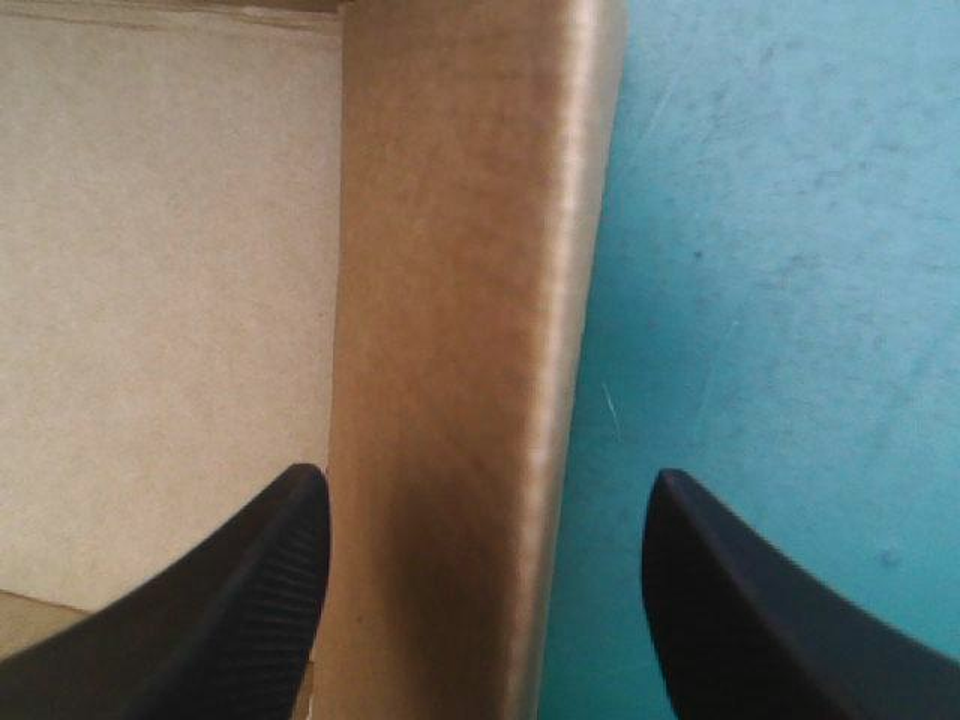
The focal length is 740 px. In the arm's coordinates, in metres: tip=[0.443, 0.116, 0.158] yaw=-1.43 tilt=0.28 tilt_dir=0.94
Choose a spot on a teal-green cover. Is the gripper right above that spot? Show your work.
Teal-green cover: pixel (771, 344)
Going straight down, the gripper lands at: (537, 407)
Error right in the image ≈ 0.054 m
Error up in the image ≈ 0.021 m
Image right, in the arm's axes = (cos(yaw), sin(yaw)) = (cos(-1.43), sin(-1.43)) = (0.140, -0.990)
Image up, in the arm's axes = (-sin(yaw), cos(yaw)) = (0.990, 0.140)
Move = error right × image right + error up × image up = 0.054 × (0.140, -0.990) + 0.021 × (0.990, 0.140) = (0.028, -0.051) m
New position = tip + move = (0.443, 0.116) + (0.028, -0.051) = (0.471, 0.065) m
Length of the move = √(0.028² + (-0.051)²) = 0.058 m
Lined up (within 0.02 m)? 0.058 ≥ 0.02, so no
